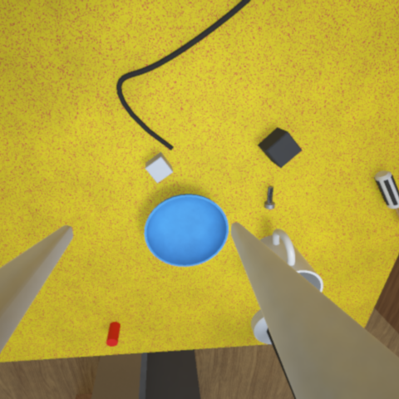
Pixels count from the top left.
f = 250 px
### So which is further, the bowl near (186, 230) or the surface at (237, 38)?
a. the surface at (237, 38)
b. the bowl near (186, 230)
b

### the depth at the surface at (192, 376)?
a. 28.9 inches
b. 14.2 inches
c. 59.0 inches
c

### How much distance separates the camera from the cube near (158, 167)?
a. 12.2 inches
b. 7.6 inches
a

